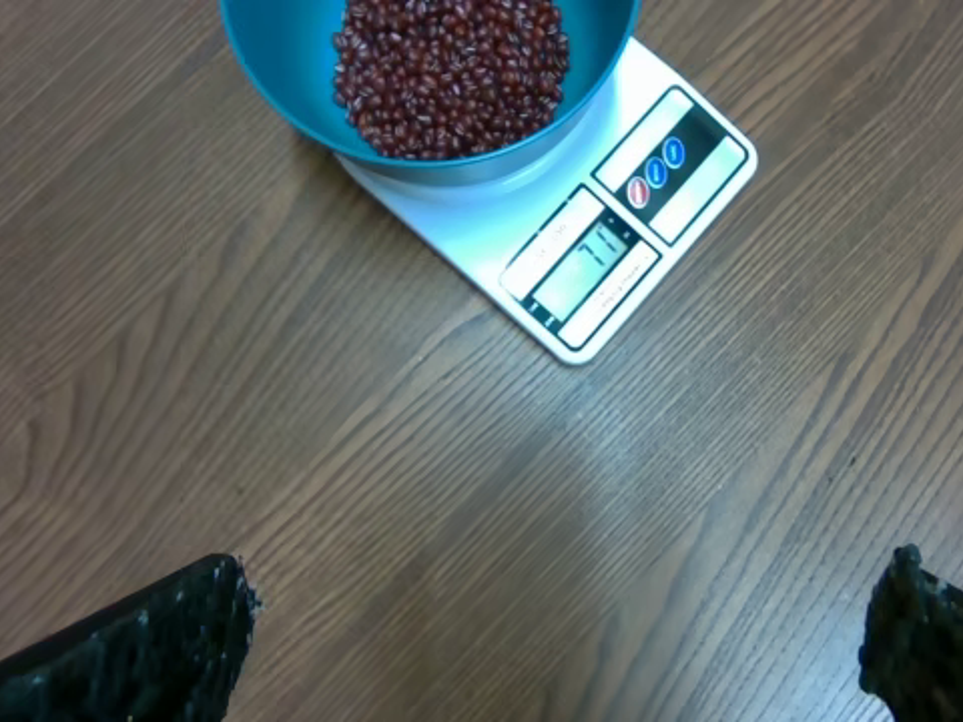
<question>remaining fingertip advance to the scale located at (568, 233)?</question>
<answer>25.2 centimetres</answer>
